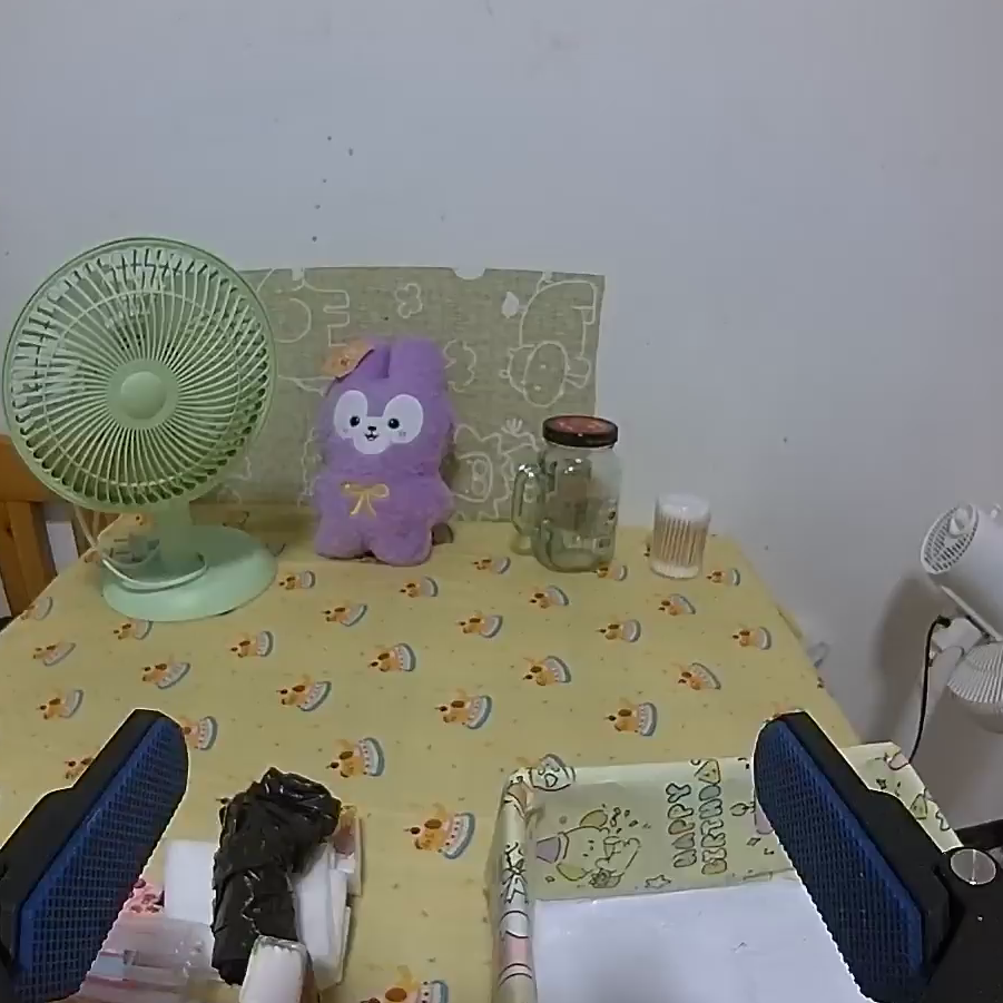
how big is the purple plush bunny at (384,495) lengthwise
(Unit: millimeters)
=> 221 millimeters
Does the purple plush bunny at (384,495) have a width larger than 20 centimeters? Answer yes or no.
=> No
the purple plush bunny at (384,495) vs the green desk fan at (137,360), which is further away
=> The purple plush bunny
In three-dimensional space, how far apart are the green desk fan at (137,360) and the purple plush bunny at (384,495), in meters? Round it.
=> 0.28 meters
